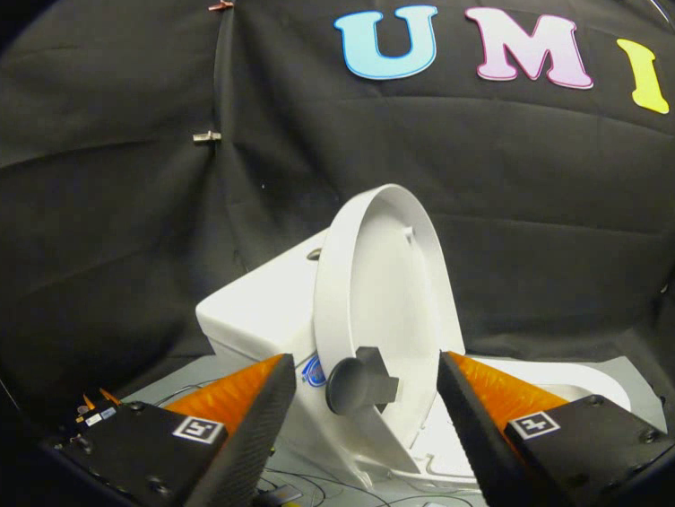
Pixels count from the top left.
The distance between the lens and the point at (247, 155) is 97.4 cm.
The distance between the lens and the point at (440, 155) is 72.7 cm.
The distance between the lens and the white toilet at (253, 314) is 22.0 cm.
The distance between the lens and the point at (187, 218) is 94.7 cm.
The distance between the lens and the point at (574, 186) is 59.6 cm.
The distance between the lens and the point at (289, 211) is 101.0 cm.
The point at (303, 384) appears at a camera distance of 21.4 cm.
